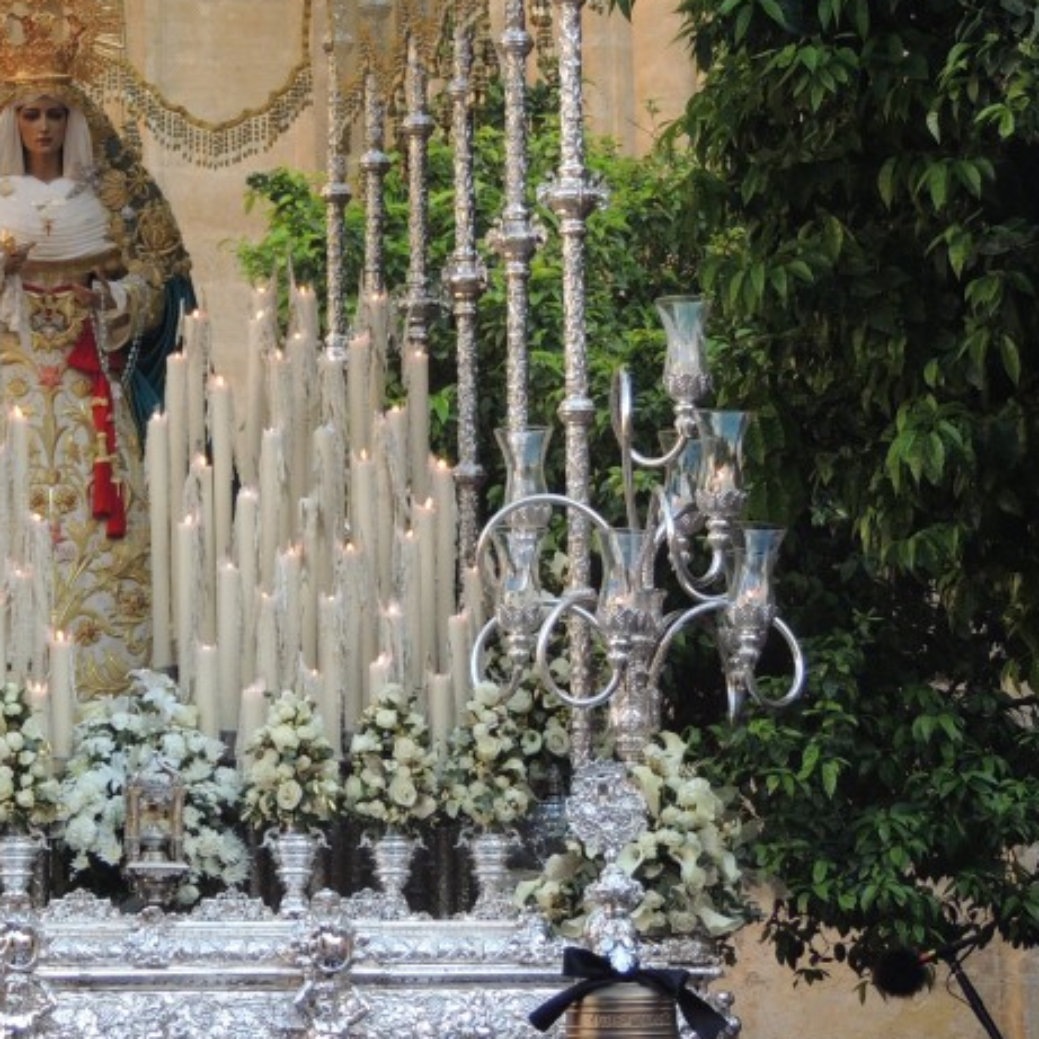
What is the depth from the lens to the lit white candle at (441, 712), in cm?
1105.5
